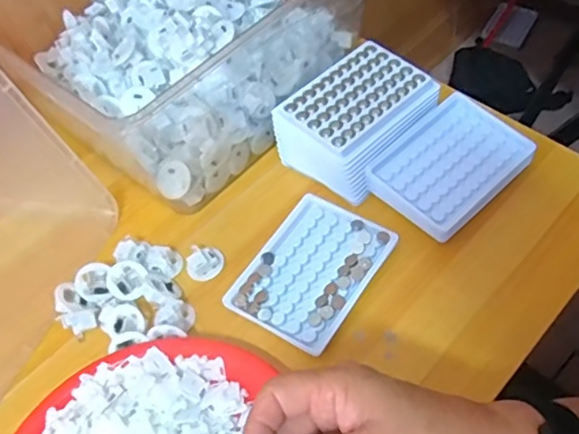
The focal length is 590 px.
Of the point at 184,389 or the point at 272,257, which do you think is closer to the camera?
the point at 184,389

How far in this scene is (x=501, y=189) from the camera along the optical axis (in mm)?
508

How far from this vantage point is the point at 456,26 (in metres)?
1.28

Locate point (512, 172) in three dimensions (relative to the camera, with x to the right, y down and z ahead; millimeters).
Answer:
(202, -40, 512)

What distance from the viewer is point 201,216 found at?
0.57 m

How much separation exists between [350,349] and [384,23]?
2.720ft

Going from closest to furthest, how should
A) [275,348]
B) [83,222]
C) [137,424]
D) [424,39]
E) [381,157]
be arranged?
[137,424] → [275,348] → [381,157] → [83,222] → [424,39]

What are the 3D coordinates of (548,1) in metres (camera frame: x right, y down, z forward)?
(0.586, -0.483, 1.303)

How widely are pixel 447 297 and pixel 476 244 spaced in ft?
0.19

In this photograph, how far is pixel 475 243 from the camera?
0.49 meters

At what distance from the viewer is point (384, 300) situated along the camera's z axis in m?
0.48

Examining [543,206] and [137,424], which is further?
[543,206]

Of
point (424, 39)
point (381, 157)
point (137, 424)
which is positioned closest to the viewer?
point (137, 424)

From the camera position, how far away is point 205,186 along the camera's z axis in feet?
1.84

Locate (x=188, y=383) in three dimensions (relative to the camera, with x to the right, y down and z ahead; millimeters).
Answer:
(-75, 127, 449)

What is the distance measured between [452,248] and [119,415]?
0.958ft

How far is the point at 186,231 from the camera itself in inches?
21.96

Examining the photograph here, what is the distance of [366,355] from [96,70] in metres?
0.37

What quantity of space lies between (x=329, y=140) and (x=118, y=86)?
21.7cm

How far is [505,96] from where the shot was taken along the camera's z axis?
118.4cm

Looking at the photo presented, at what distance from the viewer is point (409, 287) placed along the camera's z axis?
0.48m

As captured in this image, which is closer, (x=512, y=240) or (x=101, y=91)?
(x=512, y=240)
